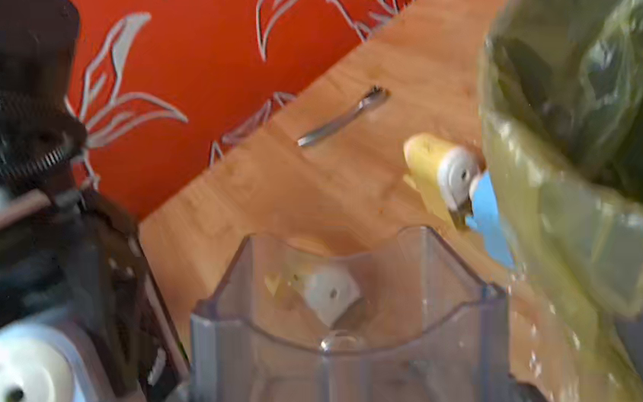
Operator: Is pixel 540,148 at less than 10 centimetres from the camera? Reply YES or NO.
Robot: NO.
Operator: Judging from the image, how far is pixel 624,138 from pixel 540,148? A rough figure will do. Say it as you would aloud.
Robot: Fifteen centimetres.
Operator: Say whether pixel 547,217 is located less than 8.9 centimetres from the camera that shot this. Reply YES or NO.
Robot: NO.
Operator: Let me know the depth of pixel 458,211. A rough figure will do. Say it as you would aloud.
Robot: Fifty-one centimetres.
